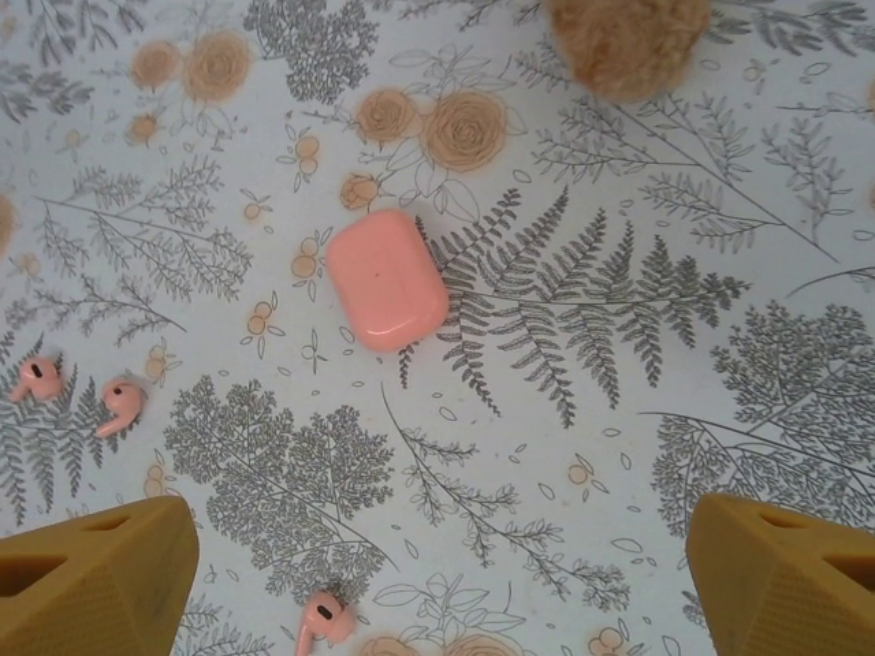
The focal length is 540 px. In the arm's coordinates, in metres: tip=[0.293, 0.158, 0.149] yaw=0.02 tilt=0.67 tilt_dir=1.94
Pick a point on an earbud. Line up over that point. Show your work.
Earbud: pixel (327, 622)
Spot straight below the gripper: (526, 461)
Offset right in the image ≈ -0.082 m
Offset up in the image ≈ -0.065 m
Image right, in the arm's axes = (cos(yaw), sin(yaw)) = (cos(0.02), sin(0.02)) = (1.000, 0.020)
Image up, in the arm's axes = (-sin(yaw), cos(yaw)) = (-0.020, 1.000)
Move = offset right · image right + offset up · image up = -0.082 · (1.000, 0.020) + (-0.065) · (-0.020, 1.000) = (-0.081, -0.067) m
Goal = tip + move = (0.293, 0.158) + (-0.081, -0.067) = (0.212, 0.091) m
Distance to move = √((-0.081)² + (-0.067)²) = 0.105 m
Lined up before moving (within 0.02 m)? 0.105 ≥ 0.02, so no
